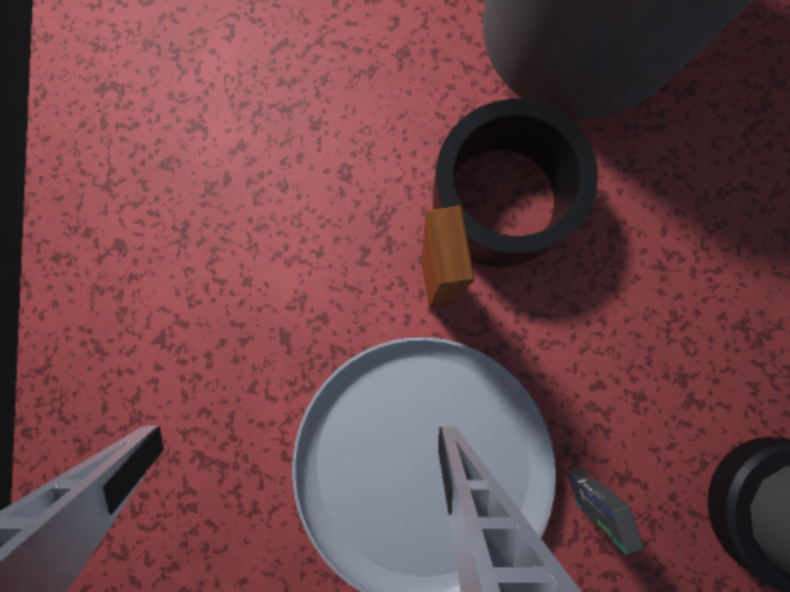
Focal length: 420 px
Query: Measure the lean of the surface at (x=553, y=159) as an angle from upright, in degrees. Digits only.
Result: 0
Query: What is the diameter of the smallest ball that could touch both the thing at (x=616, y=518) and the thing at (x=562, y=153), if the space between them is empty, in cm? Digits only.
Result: 14.2
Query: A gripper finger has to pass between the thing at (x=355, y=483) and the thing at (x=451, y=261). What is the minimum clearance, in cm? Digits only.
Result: 2.0
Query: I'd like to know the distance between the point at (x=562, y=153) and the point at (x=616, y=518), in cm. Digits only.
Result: 21.2
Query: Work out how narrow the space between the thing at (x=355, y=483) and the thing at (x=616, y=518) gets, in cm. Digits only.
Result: 1.2
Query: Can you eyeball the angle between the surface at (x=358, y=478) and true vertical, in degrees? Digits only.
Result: 90
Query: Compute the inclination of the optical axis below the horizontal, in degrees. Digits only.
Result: 83
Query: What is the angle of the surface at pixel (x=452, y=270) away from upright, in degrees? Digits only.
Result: 90
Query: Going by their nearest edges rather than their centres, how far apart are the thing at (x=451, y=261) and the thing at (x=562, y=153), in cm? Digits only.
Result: 1.1
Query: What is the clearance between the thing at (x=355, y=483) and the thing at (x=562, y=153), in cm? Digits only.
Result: 5.8
